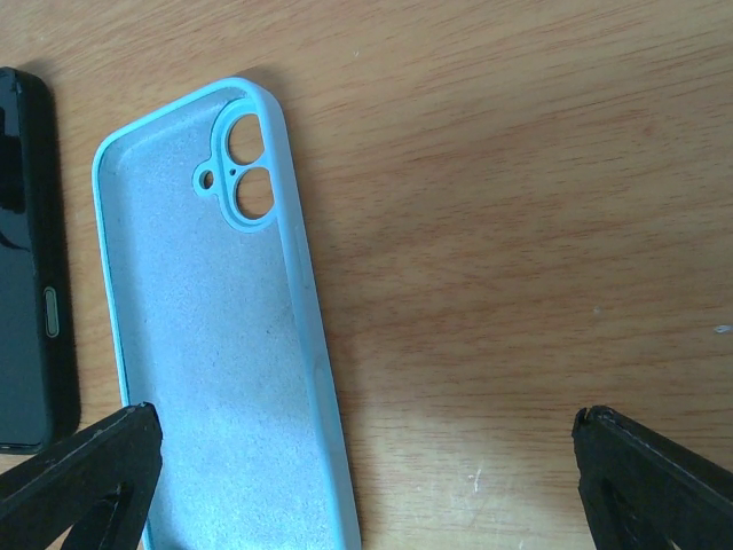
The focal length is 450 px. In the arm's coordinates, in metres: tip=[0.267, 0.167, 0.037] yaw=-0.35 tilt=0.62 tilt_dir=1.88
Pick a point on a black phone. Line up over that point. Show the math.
Black phone: pixel (39, 383)
Going straight down, the gripper lands at: (409, 399)
Error right in the image ~ -0.142 m
Error up in the image ~ -0.006 m, ignoring height (the point only appears above the landing spot because of the viewpoint)
Image right, in the arm's axes = (cos(yaw), sin(yaw)) = (cos(-0.35), sin(-0.35)) = (0.939, -0.343)
Image up, in the arm's axes = (-sin(yaw), cos(yaw)) = (0.343, 0.939)
Move = error right * image right + error up * image up = -0.142 * (0.939, -0.343) + (-0.006) * (0.343, 0.939) = (-0.135, 0.043) m
New position = tip + move = (0.267, 0.167) + (-0.135, 0.043) = (0.132, 0.210) m
Distance to move = sqrt((-0.135)**2 + 0.043**2) = 0.142 m
Lined up before the move (within 0.02 m)? 0.142 >= 0.02, so no
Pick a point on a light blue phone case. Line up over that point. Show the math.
Light blue phone case: pixel (218, 327)
Going straight down, the gripper lands at: (409, 399)
Error right in the image ~ -0.065 m
Error up in the image ~ 0.017 m
Image right, in the arm's axes = (cos(yaw), sin(yaw)) = (cos(-0.35), sin(-0.35)) = (0.939, -0.343)
Image up, in the arm's axes = (-sin(yaw), cos(yaw)) = (0.343, 0.939)
Move = error right * image right + error up * image up = -0.065 * (0.939, -0.343) + 0.017 * (0.343, 0.939) = (-0.055, 0.038) m
New position = tip + move = (0.267, 0.167) + (-0.055, 0.038) = (0.212, 0.205) m
Distance to move = sqrt((-0.055)**2 + 0.038**2) = 0.067 m
Lined up before the move (within 0.02 m)? 0.067 >= 0.02, so no
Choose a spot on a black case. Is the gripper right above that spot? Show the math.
Black case: pixel (34, 102)
Going straight down, the gripper lands at: (409, 399)
Error right in the image ~ -0.149 m
Error up in the image ~ 0.102 m
Image right, in the arm's axes = (cos(yaw), sin(yaw)) = (cos(-0.35), sin(-0.35)) = (0.939, -0.343)
Image up, in the arm's axes = (-sin(yaw), cos(yaw)) = (0.343, 0.939)
Move = error right * image right + error up * image up = -0.149 * (0.939, -0.343) + 0.102 * (0.343, 0.939) = (-0.105, 0.147) m
New position = tip + move = (0.267, 0.167) + (-0.105, 0.147) = (0.162, 0.314) m
Distance to move = sqrt((-0.105)**2 + 0.147**2) = 0.181 m
Lined up (within 0.02 m)? 0.181 >= 0.02, so no
